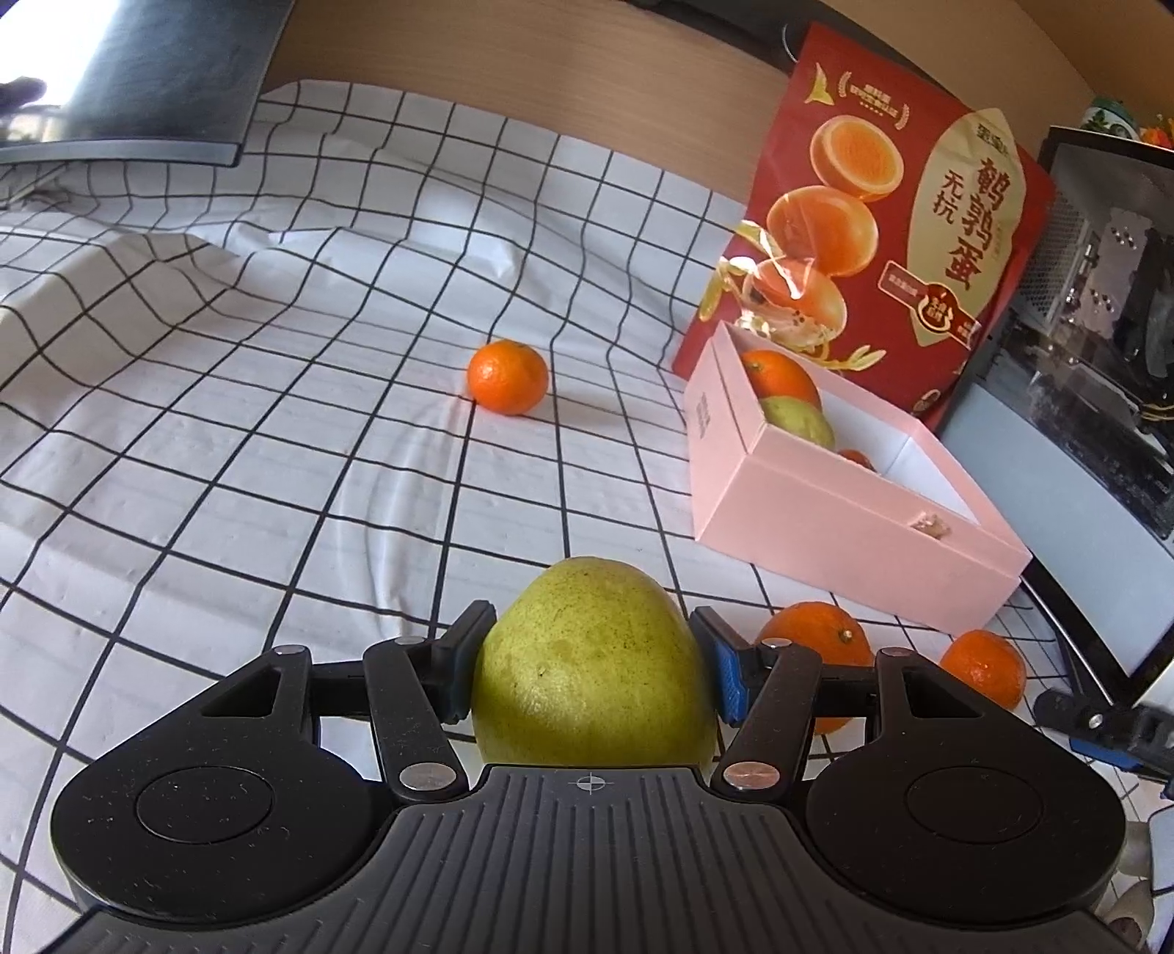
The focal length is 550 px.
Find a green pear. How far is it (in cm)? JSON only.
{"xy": [591, 661], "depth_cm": 9.9}
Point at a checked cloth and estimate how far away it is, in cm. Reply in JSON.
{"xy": [257, 441], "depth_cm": 19.9}
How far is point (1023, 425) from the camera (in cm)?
36.5
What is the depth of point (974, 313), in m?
0.363
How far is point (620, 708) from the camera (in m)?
0.095
